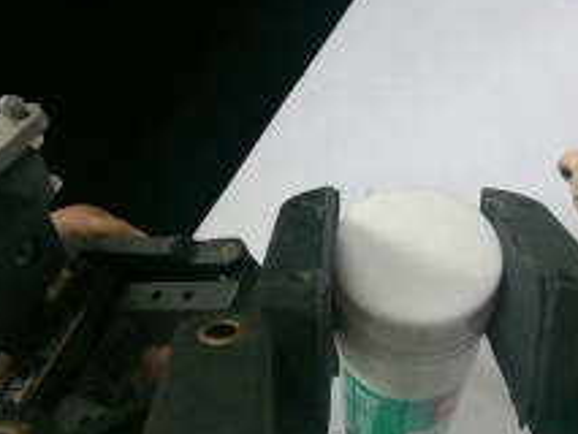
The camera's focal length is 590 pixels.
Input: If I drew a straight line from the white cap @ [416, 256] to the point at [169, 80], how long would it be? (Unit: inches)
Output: About 46.2 in.
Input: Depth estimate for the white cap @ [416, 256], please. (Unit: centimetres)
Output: I'd estimate 9.0 cm.
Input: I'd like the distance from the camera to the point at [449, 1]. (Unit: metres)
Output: The camera is 0.415 m from the point at [449, 1].
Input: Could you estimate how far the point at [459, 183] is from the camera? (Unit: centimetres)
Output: Around 31.7 cm.
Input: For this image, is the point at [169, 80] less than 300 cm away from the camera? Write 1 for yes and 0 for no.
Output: 1
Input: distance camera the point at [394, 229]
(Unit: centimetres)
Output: About 9.4 cm.
